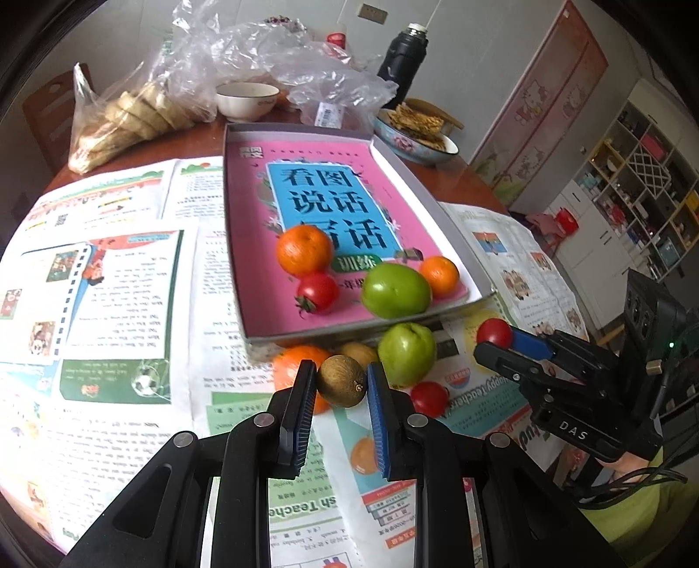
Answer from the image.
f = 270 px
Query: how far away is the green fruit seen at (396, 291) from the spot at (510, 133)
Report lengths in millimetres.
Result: 1947 millimetres
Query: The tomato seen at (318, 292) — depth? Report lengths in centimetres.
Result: 17.7 centimetres
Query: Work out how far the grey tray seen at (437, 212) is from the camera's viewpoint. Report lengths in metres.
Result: 0.287 metres
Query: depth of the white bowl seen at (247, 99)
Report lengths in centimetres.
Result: 30.9 centimetres
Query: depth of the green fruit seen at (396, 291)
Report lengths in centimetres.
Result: 18.1 centimetres
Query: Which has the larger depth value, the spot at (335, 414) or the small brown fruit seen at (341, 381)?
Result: the spot at (335, 414)
